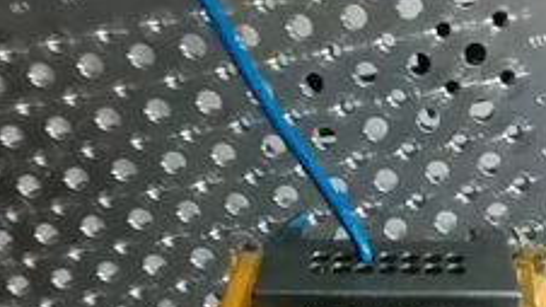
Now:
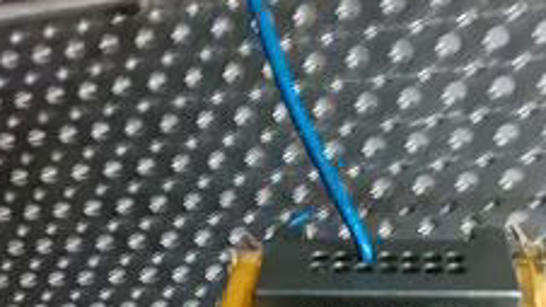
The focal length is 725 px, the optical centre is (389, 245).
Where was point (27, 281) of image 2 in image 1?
out of view
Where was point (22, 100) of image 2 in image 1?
out of view
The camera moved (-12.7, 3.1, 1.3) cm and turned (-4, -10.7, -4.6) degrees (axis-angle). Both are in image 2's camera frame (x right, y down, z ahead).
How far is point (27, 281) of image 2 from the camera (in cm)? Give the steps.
In image 1: out of view, so can't triangulate
Depth by eye ≈ 44.9 cm
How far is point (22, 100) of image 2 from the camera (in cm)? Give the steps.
In image 1: out of view, so can't triangulate
Depth by eye ≈ 39.9 cm
